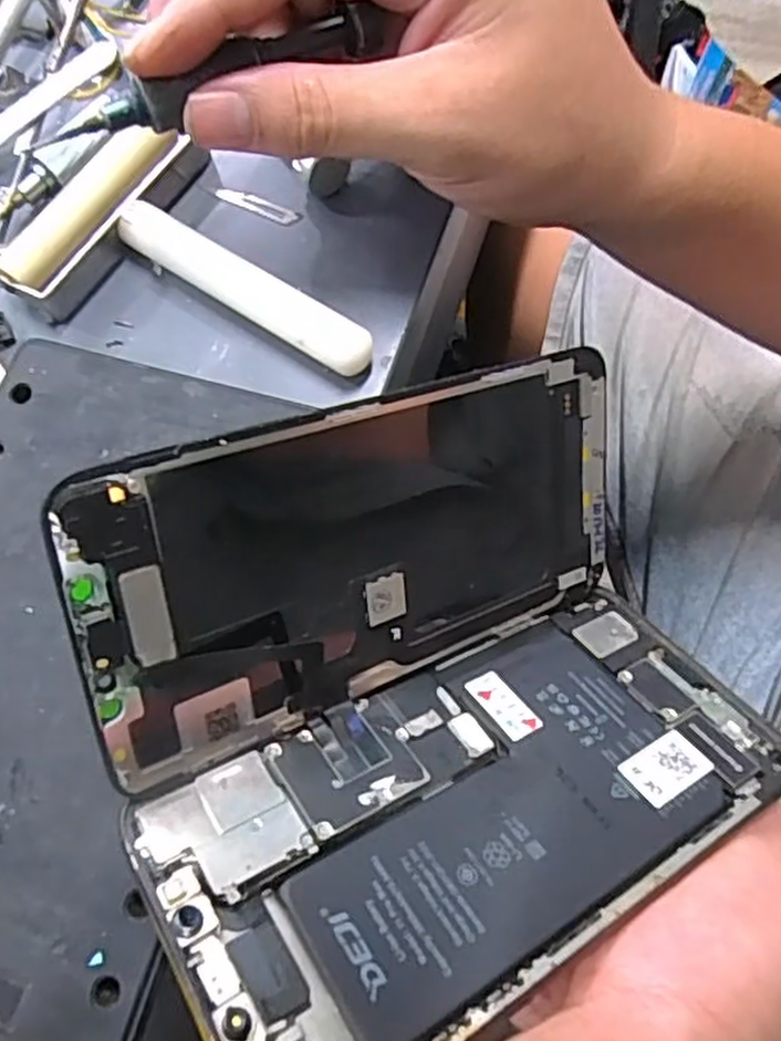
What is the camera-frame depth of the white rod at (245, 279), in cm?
25.0
